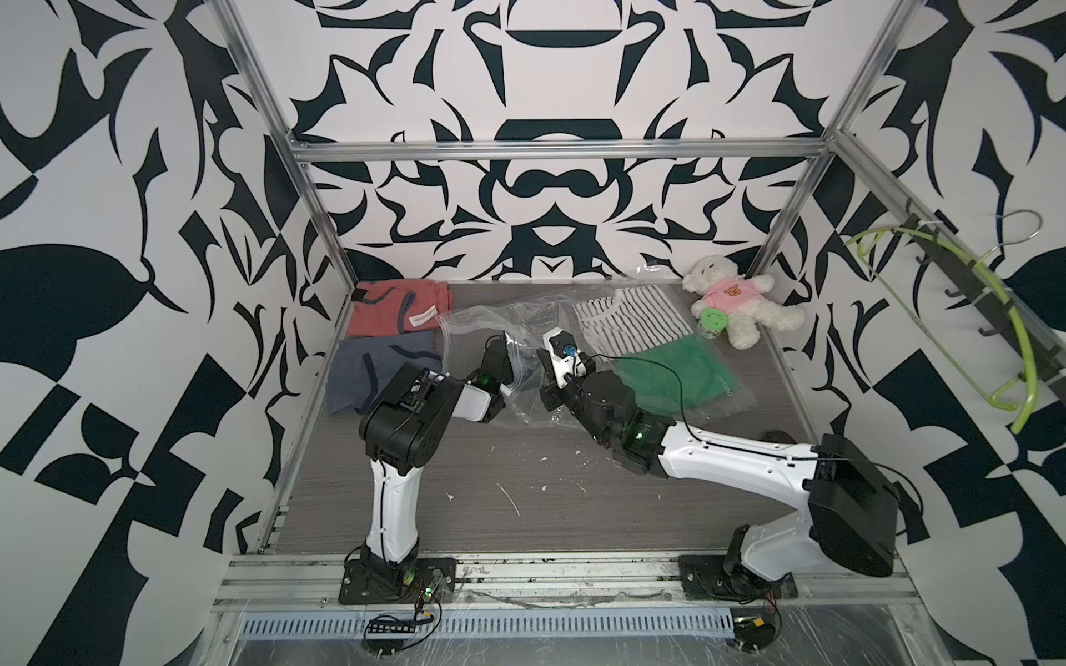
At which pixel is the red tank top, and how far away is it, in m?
(379, 308), 1.128 m
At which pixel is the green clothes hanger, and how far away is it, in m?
(997, 397), 0.566 m
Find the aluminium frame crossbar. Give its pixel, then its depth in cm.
(808, 146), 93.7 cm
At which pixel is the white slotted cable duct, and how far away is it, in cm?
(658, 621), 71.9 cm
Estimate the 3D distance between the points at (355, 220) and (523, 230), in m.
0.438
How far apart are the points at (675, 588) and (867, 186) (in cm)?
83.0
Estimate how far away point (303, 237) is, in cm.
102.9
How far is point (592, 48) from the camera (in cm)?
79.1
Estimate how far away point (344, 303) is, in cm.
124.0
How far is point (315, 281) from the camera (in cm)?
108.1
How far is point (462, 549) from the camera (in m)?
0.795
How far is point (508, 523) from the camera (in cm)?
82.0
